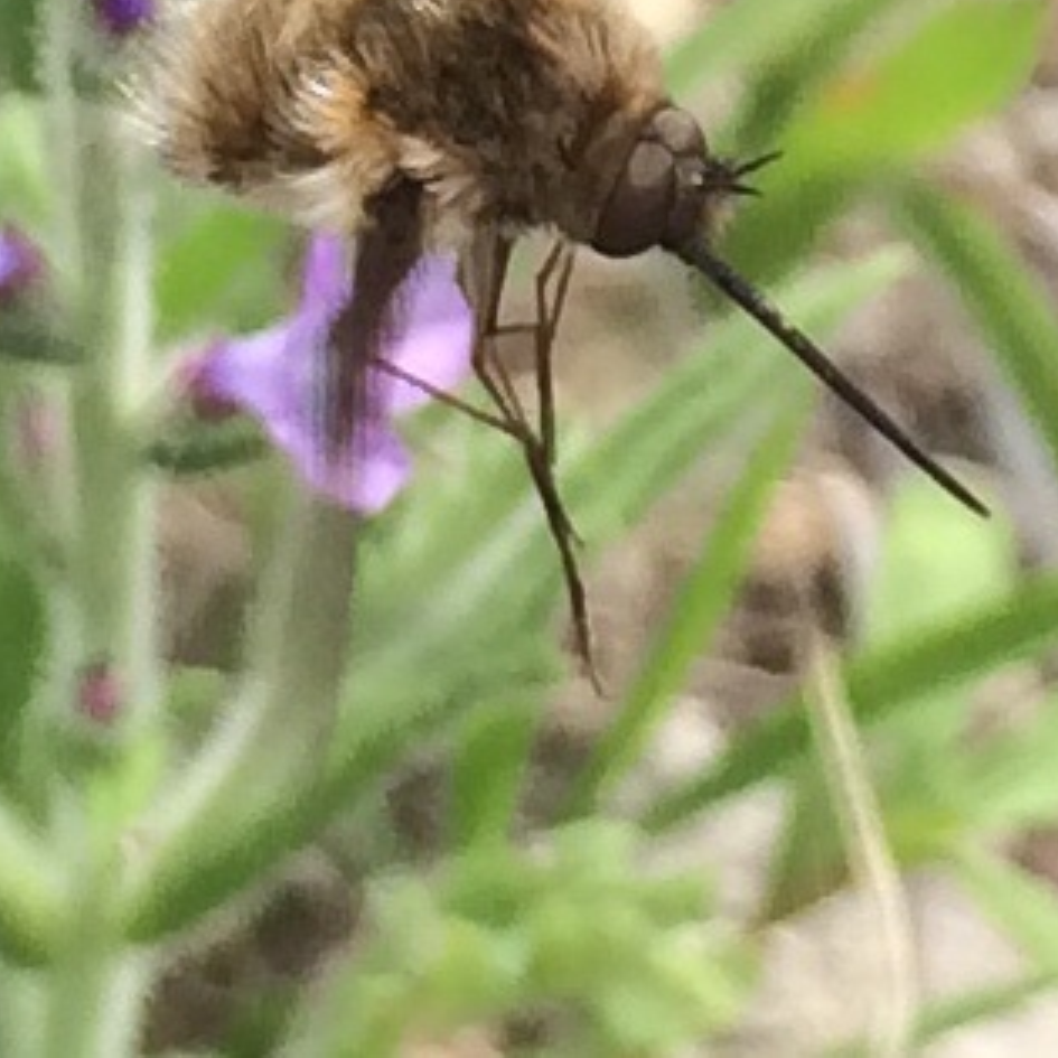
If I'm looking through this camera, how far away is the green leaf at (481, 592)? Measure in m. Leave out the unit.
0.09

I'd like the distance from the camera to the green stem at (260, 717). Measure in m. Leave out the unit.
0.09

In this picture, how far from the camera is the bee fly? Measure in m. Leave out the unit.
0.08

